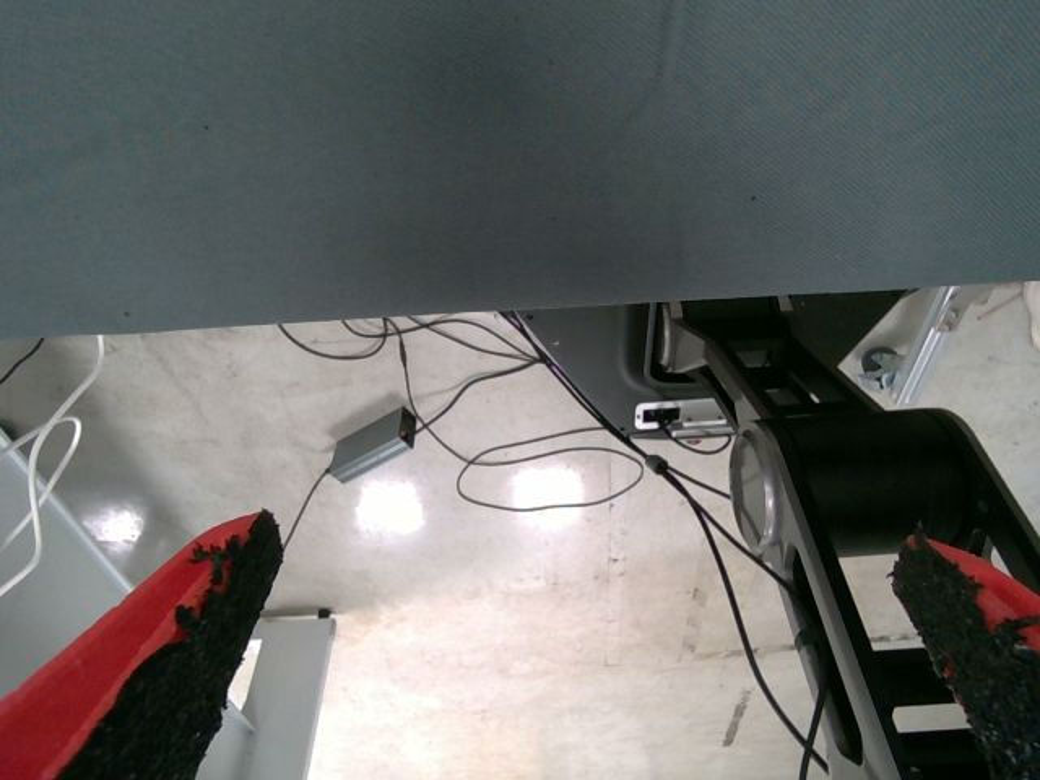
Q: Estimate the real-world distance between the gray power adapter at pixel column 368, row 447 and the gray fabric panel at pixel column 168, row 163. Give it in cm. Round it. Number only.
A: 105
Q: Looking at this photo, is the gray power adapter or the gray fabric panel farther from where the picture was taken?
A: gray power adapter
